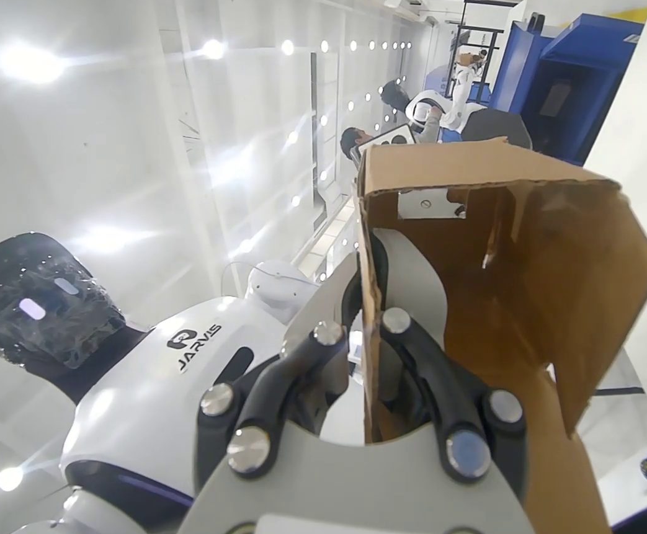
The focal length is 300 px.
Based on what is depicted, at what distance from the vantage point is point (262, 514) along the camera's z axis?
0.054 m

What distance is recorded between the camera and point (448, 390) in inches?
2.70

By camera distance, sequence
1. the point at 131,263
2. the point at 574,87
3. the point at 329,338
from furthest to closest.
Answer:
the point at 131,263 > the point at 574,87 > the point at 329,338

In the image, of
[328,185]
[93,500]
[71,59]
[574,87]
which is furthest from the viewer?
[328,185]

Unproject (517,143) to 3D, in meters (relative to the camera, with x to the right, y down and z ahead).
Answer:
(0.146, -0.092, 0.202)

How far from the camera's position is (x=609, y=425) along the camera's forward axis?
1.064 metres

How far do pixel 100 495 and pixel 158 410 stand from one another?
4.21 inches

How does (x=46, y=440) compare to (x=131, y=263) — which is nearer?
(x=46, y=440)

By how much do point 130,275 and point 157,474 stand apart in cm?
388.7

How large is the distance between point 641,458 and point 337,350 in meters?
0.909

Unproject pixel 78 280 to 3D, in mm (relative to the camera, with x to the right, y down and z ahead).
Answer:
(-364, 20, 458)

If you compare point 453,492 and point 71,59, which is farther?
point 71,59

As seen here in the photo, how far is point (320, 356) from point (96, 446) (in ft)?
1.240

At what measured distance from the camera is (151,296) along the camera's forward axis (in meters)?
3.847

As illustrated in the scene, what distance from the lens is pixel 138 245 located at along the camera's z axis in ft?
11.787

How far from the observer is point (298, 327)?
0.097 metres

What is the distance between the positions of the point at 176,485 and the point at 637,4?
2.963 m

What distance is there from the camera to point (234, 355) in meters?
0.385

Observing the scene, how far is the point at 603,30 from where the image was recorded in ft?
1.551

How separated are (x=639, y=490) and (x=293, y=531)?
0.912m

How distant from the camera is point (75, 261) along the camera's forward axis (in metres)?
0.480

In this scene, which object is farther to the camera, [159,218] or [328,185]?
[328,185]

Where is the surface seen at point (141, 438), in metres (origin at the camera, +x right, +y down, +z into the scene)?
(-0.185, 0.175, 0.317)
